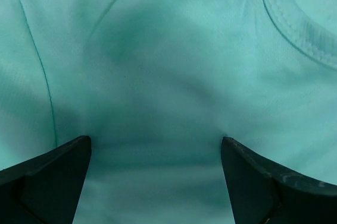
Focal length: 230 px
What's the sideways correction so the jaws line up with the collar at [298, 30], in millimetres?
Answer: right 80
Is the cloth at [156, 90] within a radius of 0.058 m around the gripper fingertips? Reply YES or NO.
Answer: YES
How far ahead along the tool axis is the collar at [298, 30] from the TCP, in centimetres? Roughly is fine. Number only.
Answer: 4
